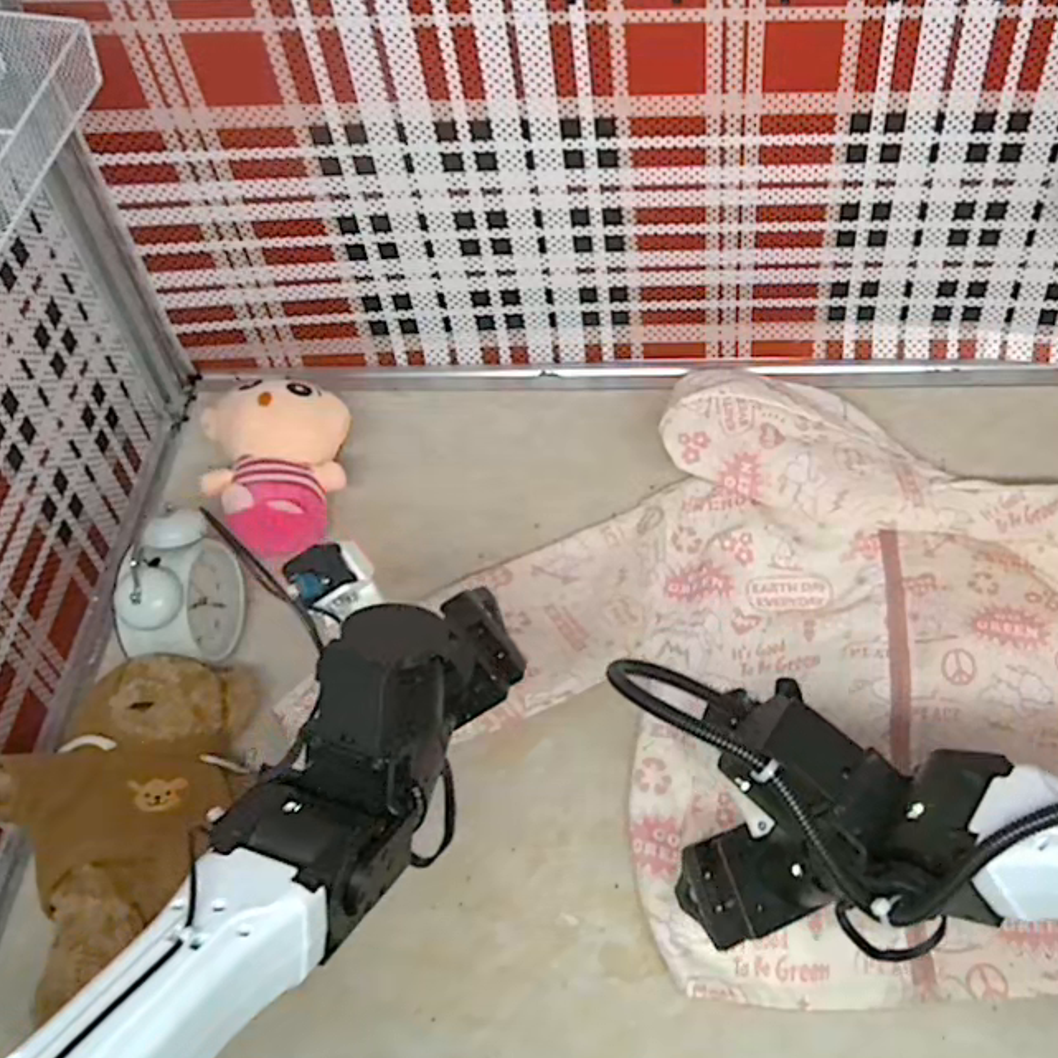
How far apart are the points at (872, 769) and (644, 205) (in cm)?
64.7
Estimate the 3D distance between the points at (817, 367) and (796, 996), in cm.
66.7
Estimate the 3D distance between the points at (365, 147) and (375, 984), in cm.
69.4
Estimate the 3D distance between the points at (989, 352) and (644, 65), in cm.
48.6
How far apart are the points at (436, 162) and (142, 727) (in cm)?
54.2
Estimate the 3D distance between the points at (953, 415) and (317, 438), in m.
0.619
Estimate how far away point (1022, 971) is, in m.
0.851
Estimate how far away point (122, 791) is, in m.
0.874
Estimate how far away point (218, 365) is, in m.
1.271
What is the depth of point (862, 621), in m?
1.022
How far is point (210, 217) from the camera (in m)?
1.126
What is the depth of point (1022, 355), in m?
1.272
